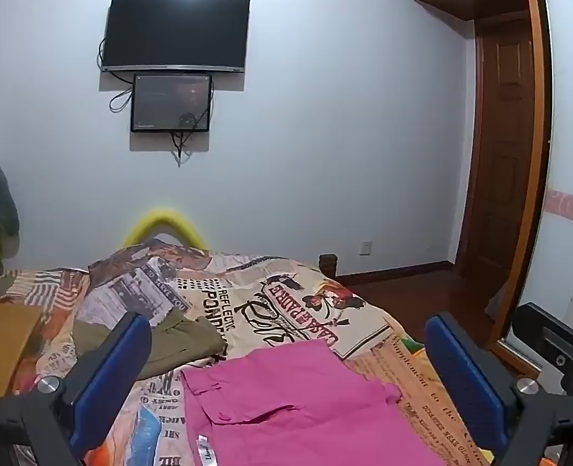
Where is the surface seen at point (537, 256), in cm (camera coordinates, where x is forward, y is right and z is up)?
(115.7, 111.7, -11.6)

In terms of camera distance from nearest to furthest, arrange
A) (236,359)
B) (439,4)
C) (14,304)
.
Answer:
1. (236,359)
2. (14,304)
3. (439,4)

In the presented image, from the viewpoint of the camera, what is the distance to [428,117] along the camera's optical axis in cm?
205.0

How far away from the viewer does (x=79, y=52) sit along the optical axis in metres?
1.250

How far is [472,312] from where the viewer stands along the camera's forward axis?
6.046 feet

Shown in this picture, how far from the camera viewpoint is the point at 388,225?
218.3cm

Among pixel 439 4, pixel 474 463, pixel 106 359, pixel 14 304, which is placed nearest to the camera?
pixel 106 359

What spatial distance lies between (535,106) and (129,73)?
191.4 cm

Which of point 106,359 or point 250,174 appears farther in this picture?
point 250,174

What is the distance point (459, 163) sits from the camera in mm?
2267

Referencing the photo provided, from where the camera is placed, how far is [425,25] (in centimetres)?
184.1

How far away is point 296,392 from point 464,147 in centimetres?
237.7

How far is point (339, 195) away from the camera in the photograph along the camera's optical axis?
198.3cm

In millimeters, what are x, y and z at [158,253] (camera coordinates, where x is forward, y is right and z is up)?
(952, -388, -65)

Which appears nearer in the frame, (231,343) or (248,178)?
(231,343)

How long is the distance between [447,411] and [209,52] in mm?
1673

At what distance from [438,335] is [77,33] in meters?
1.900

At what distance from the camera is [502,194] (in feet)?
6.311

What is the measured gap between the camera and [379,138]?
1964 mm

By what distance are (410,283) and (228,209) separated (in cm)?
140.6

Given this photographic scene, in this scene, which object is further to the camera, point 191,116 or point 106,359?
point 191,116

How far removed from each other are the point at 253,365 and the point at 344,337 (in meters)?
0.227

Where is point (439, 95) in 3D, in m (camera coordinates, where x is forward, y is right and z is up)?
(2.034, 1.101, 0.979)
